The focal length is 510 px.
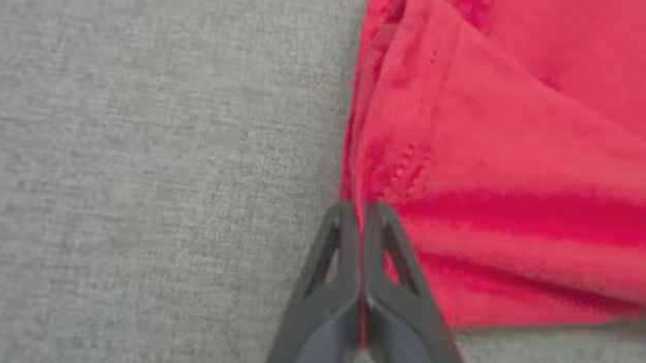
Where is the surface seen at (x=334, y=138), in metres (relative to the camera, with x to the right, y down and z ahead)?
(0.004, -0.013, 0.151)

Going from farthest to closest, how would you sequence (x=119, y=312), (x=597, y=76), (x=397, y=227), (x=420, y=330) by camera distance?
(x=597, y=76)
(x=119, y=312)
(x=397, y=227)
(x=420, y=330)

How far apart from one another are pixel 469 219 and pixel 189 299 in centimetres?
7.6

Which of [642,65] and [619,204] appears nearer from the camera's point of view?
[619,204]

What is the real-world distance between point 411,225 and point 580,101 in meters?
0.087

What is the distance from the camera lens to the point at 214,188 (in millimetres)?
139

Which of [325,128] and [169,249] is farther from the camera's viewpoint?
[325,128]

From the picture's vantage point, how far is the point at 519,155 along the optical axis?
143 mm

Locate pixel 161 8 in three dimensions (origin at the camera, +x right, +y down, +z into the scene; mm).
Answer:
(-51, -55, 167)

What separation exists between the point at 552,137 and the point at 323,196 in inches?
2.87

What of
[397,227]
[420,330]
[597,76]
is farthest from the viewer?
[597,76]

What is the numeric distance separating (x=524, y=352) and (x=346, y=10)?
0.125m

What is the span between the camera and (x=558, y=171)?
141mm

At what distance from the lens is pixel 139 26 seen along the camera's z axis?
162mm

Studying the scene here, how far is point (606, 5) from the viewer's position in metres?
0.200

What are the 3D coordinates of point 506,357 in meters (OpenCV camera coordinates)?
(0.050, 0.047, 0.132)

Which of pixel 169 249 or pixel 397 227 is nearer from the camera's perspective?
pixel 397 227

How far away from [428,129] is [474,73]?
0.029 m

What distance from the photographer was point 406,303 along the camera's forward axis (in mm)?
77

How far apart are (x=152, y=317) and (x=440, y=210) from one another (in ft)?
0.253

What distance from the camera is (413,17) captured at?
0.521 ft

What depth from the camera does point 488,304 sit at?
0.134 metres

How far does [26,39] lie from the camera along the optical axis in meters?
0.154
